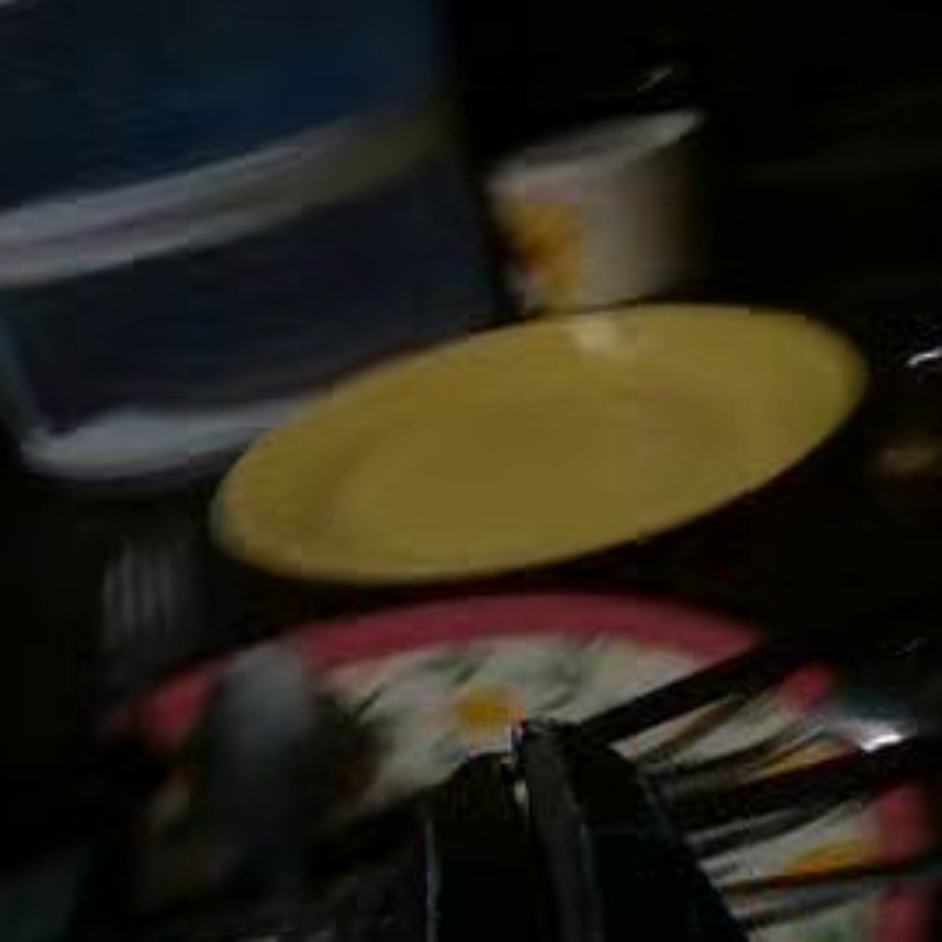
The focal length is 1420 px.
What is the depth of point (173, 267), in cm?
57.9
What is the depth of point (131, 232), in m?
0.543
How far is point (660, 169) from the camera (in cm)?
54.3
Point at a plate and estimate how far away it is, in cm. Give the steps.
Location: (527, 446)
Opposite edges: (214, 525), (859, 363)
Apparent size = sqrt((859 - 214)^2 + (525 - 363)^2) = 665 px
Physical size: about 21.6 cm
Depth = focal length * physical size / apparent size = 1420 * 21.6 / 665 = 46.1 cm
